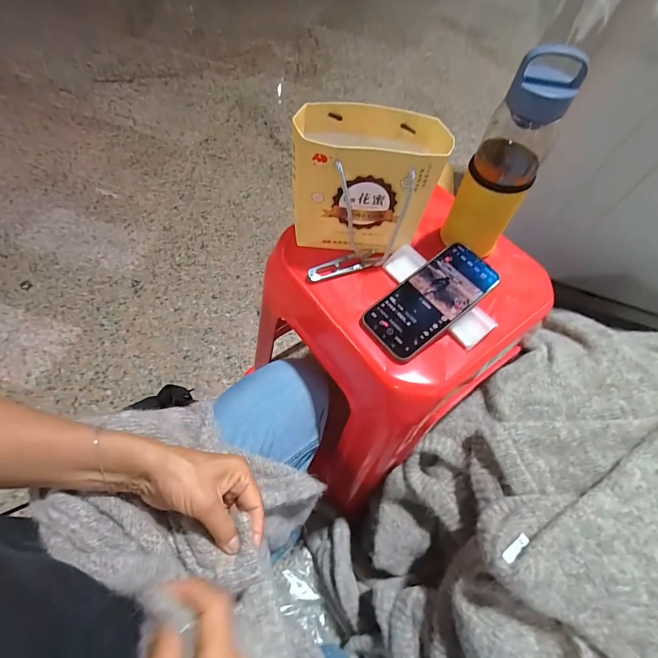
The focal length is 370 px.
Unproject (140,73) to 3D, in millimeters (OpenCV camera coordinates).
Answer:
(-711, -965, 1411)

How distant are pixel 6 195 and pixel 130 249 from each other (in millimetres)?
410

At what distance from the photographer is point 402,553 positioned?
0.59 m

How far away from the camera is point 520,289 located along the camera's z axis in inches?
19.92

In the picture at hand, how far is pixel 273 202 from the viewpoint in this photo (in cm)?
120.5

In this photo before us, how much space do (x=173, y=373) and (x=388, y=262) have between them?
63.4 cm

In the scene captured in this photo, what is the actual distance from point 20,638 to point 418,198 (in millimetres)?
476

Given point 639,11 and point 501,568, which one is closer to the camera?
point 501,568

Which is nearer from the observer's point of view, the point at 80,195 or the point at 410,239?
the point at 410,239

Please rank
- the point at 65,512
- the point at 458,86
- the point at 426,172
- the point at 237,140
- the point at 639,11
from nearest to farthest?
the point at 65,512
the point at 426,172
the point at 639,11
the point at 237,140
the point at 458,86

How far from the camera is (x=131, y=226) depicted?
1.09 metres

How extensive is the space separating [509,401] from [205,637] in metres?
0.46

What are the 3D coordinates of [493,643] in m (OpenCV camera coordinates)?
(0.188, 0.359, 0.428)

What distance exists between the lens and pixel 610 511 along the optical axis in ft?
1.33

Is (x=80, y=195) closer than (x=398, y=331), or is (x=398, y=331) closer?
(x=398, y=331)

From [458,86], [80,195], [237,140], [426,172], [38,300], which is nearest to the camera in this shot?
[426,172]

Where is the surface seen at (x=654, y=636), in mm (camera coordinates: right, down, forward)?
(321, 303, 370)

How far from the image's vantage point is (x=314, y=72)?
5.347 feet

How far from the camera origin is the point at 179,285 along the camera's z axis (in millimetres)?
1008

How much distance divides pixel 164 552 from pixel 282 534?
0.764 feet

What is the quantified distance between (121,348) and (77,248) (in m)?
0.35

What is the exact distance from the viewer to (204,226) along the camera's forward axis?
1.12 m

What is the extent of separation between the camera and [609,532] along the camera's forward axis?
400 mm
